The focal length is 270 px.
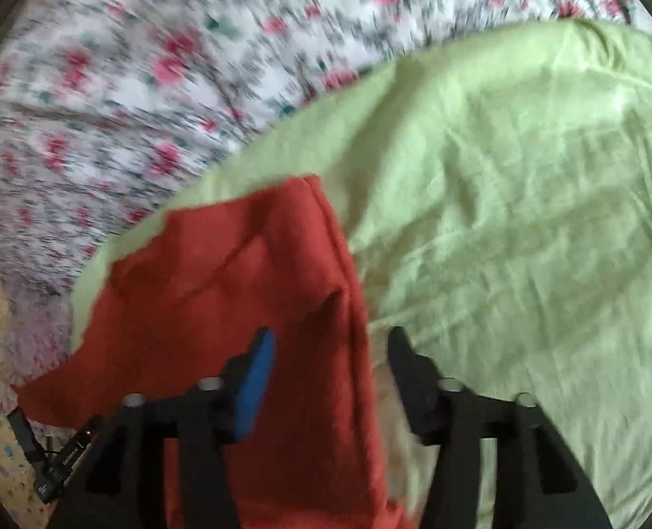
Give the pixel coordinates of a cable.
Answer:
(55, 461)

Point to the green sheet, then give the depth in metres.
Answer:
[508, 193], 0.129 metres

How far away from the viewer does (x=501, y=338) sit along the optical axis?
10.7 cm

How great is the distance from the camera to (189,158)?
228 millimetres

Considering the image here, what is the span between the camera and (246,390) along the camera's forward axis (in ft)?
0.261

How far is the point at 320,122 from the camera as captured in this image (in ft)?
0.594

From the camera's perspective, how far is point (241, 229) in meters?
0.204

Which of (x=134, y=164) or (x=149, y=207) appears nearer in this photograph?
(x=134, y=164)

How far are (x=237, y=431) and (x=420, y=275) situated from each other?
0.117 metres

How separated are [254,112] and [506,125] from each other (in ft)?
0.631

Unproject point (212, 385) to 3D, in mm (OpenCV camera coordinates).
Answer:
(-37, 39, 76)

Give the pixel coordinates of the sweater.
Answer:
(226,290)

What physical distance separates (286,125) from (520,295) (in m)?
0.201

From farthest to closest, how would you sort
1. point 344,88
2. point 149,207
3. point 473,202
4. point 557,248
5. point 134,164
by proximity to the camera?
1. point 149,207
2. point 134,164
3. point 344,88
4. point 473,202
5. point 557,248

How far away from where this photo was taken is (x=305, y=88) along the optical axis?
0.184 m

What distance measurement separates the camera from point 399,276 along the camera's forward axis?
0.148 m

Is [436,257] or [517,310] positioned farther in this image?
[436,257]

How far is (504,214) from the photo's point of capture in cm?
12.8

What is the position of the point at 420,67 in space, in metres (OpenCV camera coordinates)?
(0.064, -0.136, 0.141)

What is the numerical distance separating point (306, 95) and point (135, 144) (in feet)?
0.557
